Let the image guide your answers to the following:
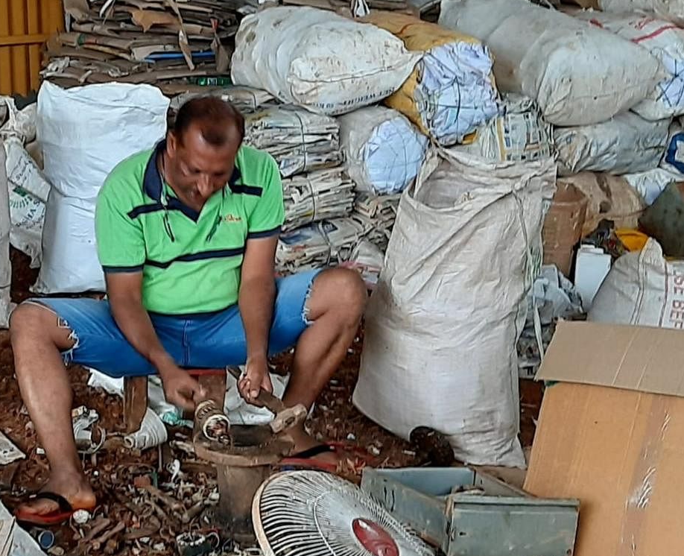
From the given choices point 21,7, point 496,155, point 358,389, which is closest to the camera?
point 358,389

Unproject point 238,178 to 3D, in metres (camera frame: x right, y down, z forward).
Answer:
(-0.26, -0.25, 3.23)

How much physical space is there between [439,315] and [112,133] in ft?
5.16

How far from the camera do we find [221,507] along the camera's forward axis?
2.91m

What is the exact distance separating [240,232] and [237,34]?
7.22 feet

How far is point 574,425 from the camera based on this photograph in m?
2.93

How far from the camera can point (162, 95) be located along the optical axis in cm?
463

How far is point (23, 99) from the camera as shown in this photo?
577cm

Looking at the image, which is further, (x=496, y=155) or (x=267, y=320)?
(x=496, y=155)

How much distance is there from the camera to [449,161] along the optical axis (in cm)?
347

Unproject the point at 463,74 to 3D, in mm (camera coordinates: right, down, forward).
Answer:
(450, -753, 4691)

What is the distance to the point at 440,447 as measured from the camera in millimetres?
3324

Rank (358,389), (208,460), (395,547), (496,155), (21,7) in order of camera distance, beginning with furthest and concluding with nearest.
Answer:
(21,7) > (496,155) > (358,389) > (208,460) > (395,547)

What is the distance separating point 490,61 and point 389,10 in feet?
2.47

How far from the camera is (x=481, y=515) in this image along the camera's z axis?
2.72m

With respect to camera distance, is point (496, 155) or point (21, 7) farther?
point (21, 7)

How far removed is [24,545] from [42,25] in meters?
3.96

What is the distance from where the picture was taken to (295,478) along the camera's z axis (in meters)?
2.47

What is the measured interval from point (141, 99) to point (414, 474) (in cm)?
203

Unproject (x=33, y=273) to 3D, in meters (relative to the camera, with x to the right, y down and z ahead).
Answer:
(-1.18, -0.02, 4.87)

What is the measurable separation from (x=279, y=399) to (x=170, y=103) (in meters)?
1.96

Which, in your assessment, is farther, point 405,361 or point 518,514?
point 405,361

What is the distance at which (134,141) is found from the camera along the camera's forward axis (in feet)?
14.5
